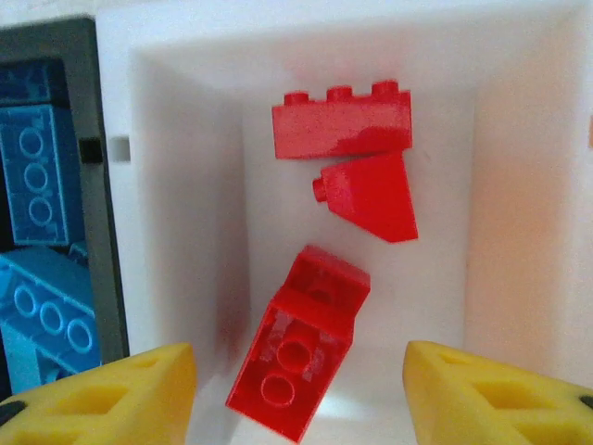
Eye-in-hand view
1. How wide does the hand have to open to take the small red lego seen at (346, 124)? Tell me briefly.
Around 0.023 meters, I'd say.
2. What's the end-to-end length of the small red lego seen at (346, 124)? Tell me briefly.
Approximately 0.047 meters.
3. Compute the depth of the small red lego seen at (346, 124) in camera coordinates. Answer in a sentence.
I'd estimate 0.125 meters.
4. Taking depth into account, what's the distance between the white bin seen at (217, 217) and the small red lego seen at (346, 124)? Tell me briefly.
Estimated: 0.061 meters.
